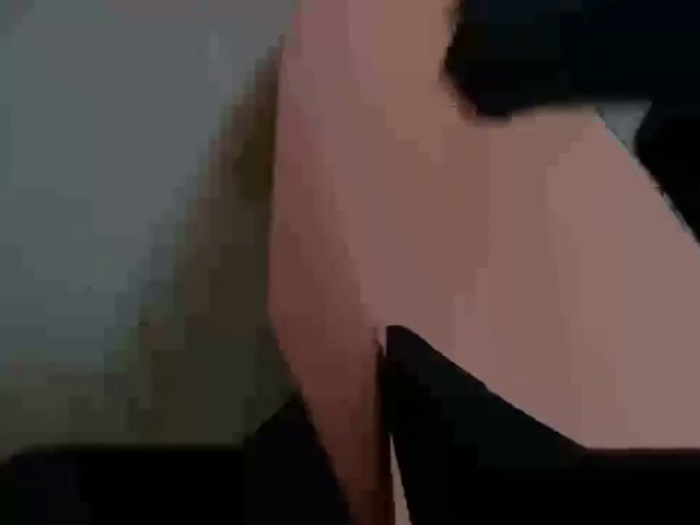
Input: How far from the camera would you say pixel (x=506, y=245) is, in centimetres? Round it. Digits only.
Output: 17
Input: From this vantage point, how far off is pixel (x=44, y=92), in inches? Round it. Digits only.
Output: 4
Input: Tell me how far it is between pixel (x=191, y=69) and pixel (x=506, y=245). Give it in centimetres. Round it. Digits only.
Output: 11
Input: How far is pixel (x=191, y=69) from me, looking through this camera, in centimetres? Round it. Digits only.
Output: 12
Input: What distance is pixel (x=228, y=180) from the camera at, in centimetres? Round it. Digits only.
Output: 12
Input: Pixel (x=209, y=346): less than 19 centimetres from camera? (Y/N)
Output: Y
